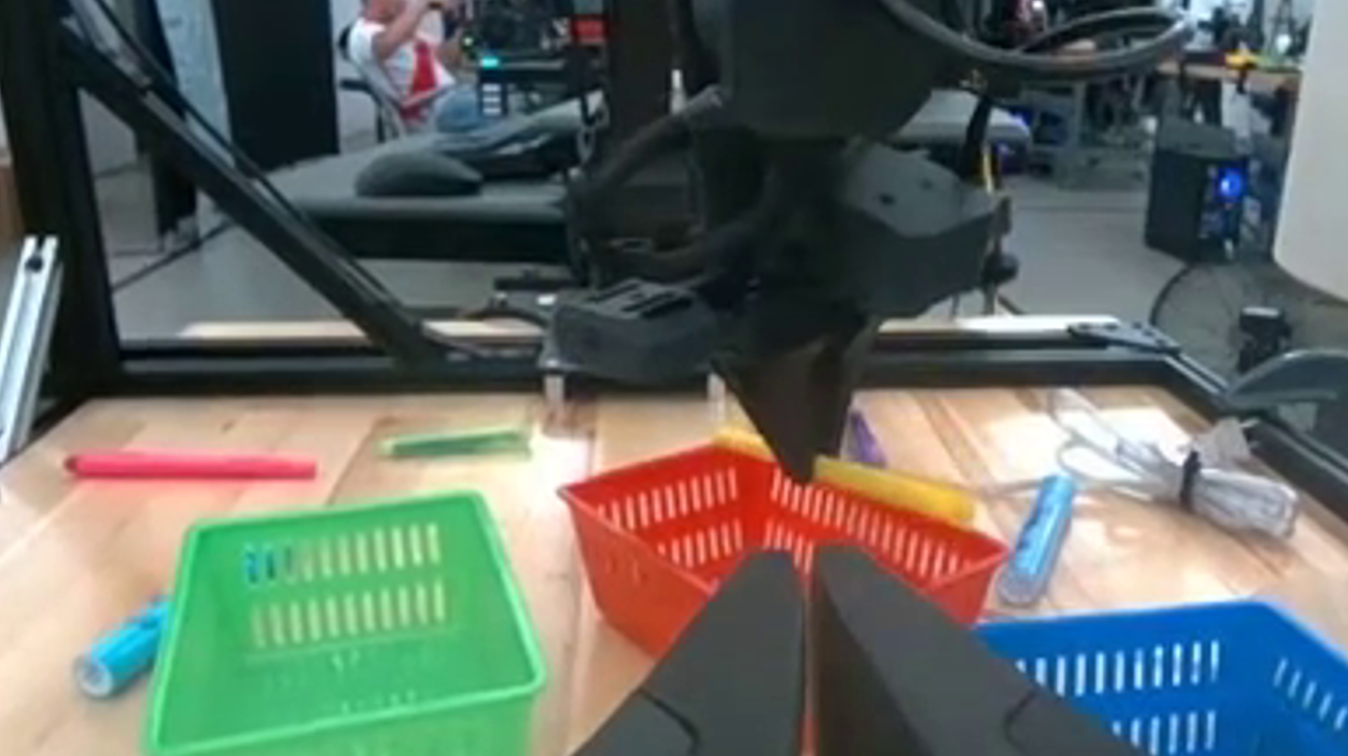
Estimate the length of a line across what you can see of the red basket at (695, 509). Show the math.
Physical size ≈ 14.6 cm
Edges: (586, 561), (948, 524)
Size in the image = √((948 - 586)² + (561 - 524)²) = 364 px
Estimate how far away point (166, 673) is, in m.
0.341
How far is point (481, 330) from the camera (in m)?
0.853
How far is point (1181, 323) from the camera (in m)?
2.808
